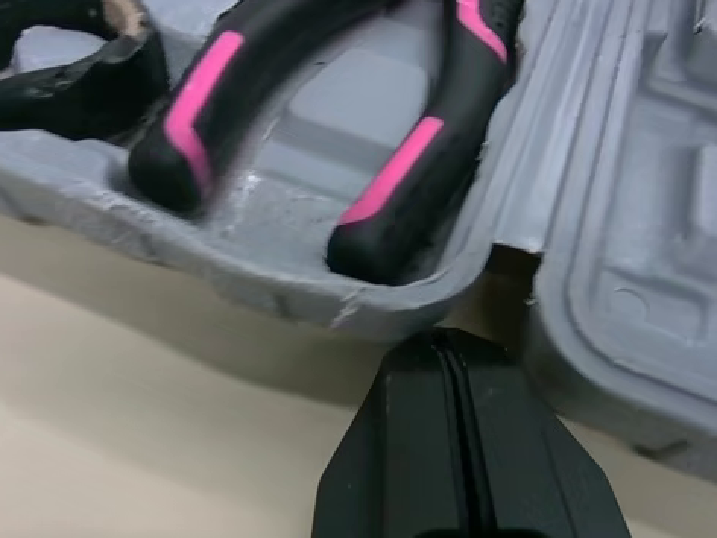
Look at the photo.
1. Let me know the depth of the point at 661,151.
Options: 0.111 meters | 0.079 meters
0.111 meters
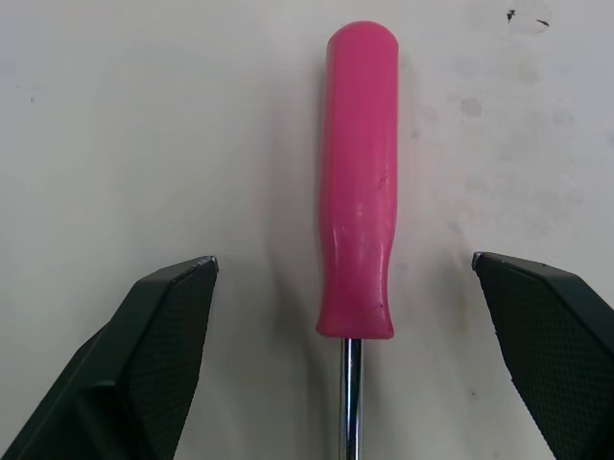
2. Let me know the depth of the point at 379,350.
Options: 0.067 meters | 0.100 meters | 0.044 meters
0.100 meters
